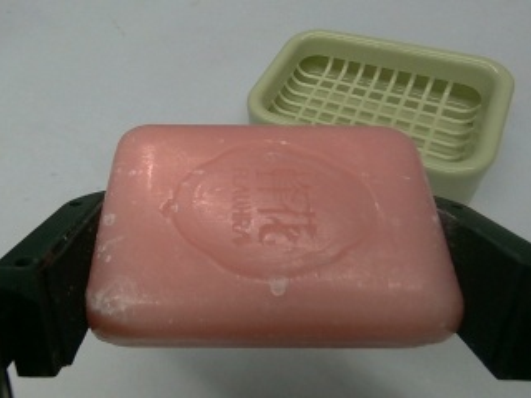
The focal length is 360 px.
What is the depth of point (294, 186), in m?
0.08
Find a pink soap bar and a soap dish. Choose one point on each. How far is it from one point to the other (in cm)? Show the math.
Pink soap bar: pixel (274, 237), depth ≈ 7.3 cm
Soap dish: pixel (384, 100), depth ≈ 20.7 cm
Offset across the image ≈ 10.3 cm
Depth offset = 20.7 - 7.3 = 13.4 cm
Total distance = √(offset across the image² + depth offset²) = √(10.3² + 13.4²) = 16.9 cm
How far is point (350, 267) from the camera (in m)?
0.07
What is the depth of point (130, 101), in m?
0.26
